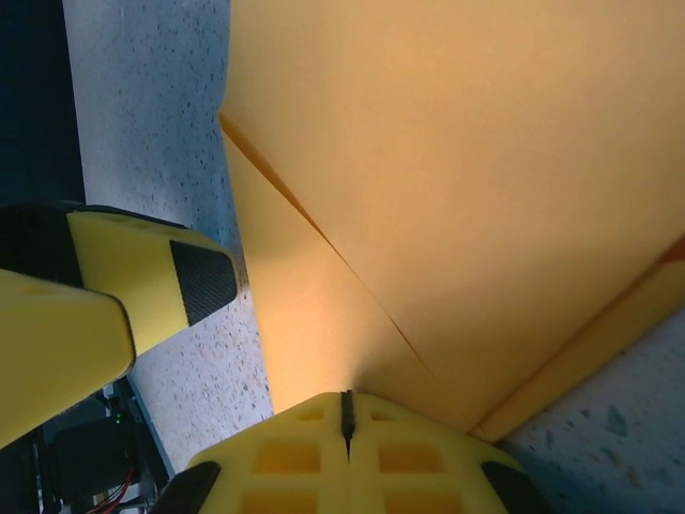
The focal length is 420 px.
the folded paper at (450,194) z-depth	67 mm
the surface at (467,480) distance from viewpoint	58 mm
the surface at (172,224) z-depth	157 mm
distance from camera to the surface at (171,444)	291 mm
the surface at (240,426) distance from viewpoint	173 mm
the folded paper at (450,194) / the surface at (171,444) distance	297 mm
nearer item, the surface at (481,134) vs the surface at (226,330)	the surface at (481,134)
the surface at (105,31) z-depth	303 mm
